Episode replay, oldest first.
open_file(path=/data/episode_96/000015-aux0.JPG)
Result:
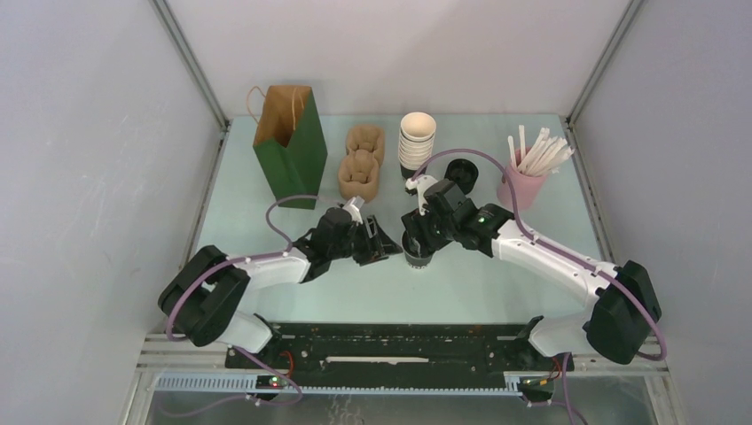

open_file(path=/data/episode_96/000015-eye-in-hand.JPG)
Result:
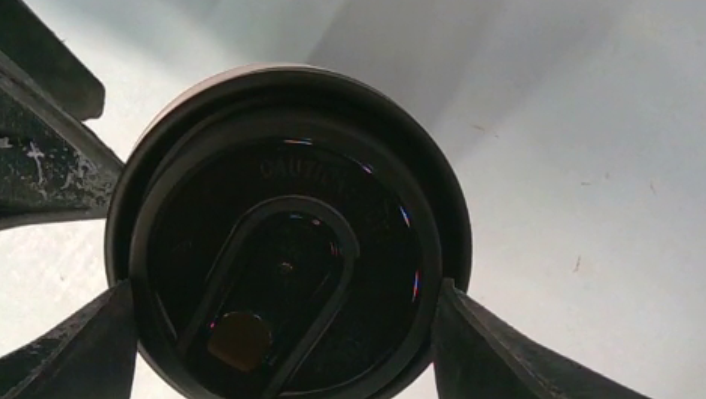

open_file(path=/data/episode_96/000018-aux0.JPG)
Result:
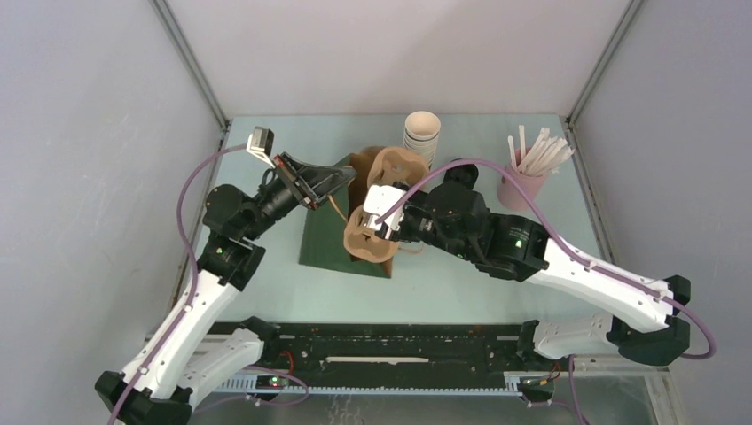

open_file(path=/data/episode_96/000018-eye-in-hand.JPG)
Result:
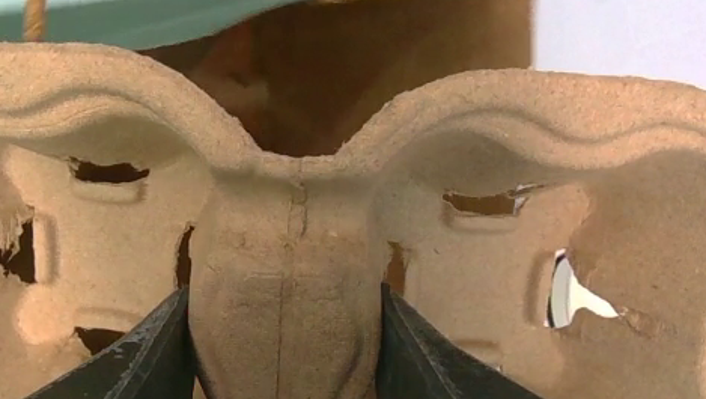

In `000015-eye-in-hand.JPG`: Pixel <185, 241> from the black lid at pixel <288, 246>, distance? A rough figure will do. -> 2 centimetres
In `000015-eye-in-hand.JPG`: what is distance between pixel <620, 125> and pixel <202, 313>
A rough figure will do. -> 19 centimetres
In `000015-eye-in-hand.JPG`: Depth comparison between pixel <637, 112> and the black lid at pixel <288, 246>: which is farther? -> Pixel <637, 112>
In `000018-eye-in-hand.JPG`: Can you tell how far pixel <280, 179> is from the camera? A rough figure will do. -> 12 centimetres
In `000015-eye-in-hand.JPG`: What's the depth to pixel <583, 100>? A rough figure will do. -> 27 centimetres
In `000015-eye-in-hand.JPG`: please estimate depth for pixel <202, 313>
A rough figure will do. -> 14 centimetres
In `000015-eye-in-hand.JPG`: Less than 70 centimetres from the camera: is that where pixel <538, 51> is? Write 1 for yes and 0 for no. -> 1
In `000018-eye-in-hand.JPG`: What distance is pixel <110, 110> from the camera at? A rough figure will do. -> 12 centimetres
